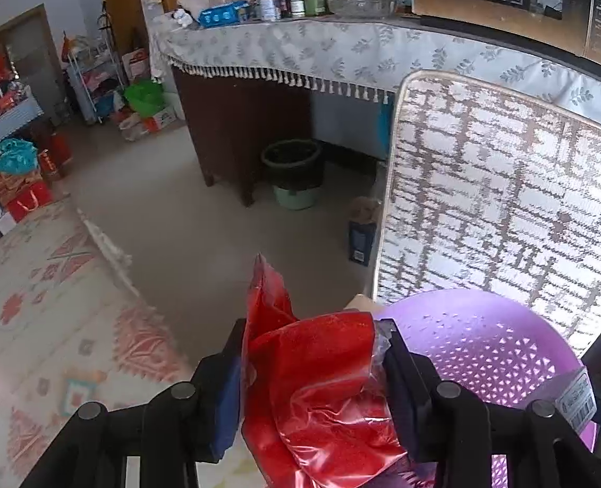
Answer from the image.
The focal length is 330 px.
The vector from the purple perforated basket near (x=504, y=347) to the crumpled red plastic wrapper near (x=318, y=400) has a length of 25.5 cm.
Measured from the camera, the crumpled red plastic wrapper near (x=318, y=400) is 9.2 cm away.
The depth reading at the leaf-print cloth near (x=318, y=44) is 75.0 cm.
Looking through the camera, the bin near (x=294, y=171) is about 135.2 cm away.
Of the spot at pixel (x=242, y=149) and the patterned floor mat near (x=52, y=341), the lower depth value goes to the patterned floor mat near (x=52, y=341).
